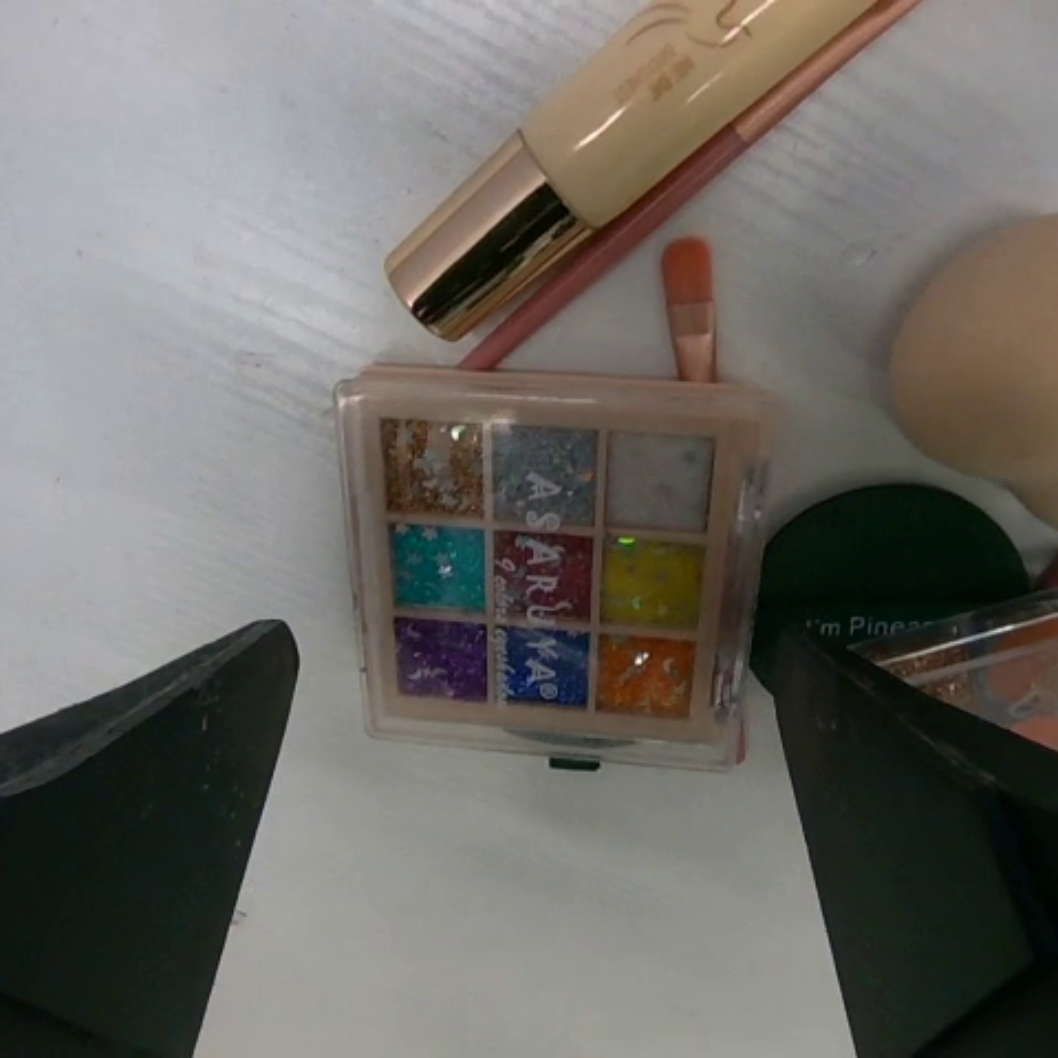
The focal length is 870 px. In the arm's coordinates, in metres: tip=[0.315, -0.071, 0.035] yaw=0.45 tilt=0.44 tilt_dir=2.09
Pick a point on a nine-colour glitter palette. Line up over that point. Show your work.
Nine-colour glitter palette: pixel (556, 569)
Spot straight below the gripper: (535, 614)
Gap right in the picture ≈ 0.003 m
Gap up in the picture ≈ 0.009 m
Picture right, in the arm's axes = (cos(yaw), sin(yaw)) = (cos(0.45), sin(0.45)) = (0.900, 0.435)
Picture up, in the arm's axes = (-sin(yaw), cos(yaw)) = (-0.435, 0.900)
Move = gap right × picture right + gap up × picture up = 0.003 × (0.900, 0.435) + 0.009 × (-0.435, 0.900) = (-0.001, 0.009) m
Goal = tip + move = (0.315, -0.071) + (-0.001, 0.009) = (0.314, -0.062) m
Distance to move = √((-0.001)² + 0.009²) = 0.009 m
Lined up already (within 0.02 m)? 0.009 < 0.02, so yes
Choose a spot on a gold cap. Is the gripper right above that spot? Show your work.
Gold cap: pixel (494, 239)
Spot straight below the gripper: (535, 614)
Gap right in the picture ≈ -0.005 m
Gap up in the picture ≈ 0.066 m
Picture right, in the arm's axes = (cos(yaw), sin(yaw)) = (cos(0.45), sin(0.45)) = (0.900, 0.435)
Picture up, in the arm's axes = (-sin(yaw), cos(yaw)) = (-0.435, 0.900)
Move = gap right × picture right + gap up × picture up = -0.005 × (0.900, 0.435) + 0.066 × (-0.435, 0.900) = (-0.033, 0.057) m
Goal = tip + move = (0.315, -0.071) + (-0.033, 0.057) = (0.282, -0.014) m
Distance to move = √((-0.033)² + 0.057²) = 0.066 m
Lined up (within 0.02 m)? 0.066 ≥ 0.02, so no
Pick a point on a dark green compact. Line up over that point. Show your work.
Dark green compact: pixel (878, 569)
Spot straight below the gripper: (535, 614)
Gap right in the picture ≈ 0.061 m
Gap up in the picture ≈ 0.009 m
Picture right, in the arm's axes = (cos(yaw), sin(yaw)) = (cos(0.45), sin(0.45)) = (0.900, 0.435)
Picture up, in the arm's axes = (-sin(yaw), cos(yaw)) = (-0.435, 0.900)
Move = gap right × picture right + gap up × picture up = 0.061 × (0.900, 0.435) + 0.009 × (-0.435, 0.900) = (0.051, 0.035) m
Goal = tip + move = (0.315, -0.071) + (0.051, 0.035) = (0.366, -0.036) m
Distance to move = √(0.051² + 0.035²) = 0.062 m
Lined up already (within 0.02 m)? 0.062 ≥ 0.02, so no
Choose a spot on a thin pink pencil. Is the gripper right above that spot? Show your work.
Thin pink pencil: pixel (671, 197)
Spot straight below the gripper: (535, 614)
Gap right in the picture ≈ 0.021 m
Gap up in the picture ≈ 0.071 m
Picture right, in the arm's axes = (cos(yaw), sin(yaw)) = (cos(0.45), sin(0.45)) = (0.900, 0.435)
Picture up, in the arm's axes = (-sin(yaw), cos(yaw)) = (-0.435, 0.900)
Move = gap right × picture right + gap up × picture up = 0.021 × (0.900, 0.435) + 0.071 × (-0.435, 0.900) = (-0.012, 0.073) m
Goal = tip + move = (0.315, -0.071) + (-0.012, 0.073) = (0.303, 0.002) m
Distance to move = √((-0.012)² + 0.073²) = 0.074 m
Lined up (within 0.02 m)? 0.074 ≥ 0.02, so no
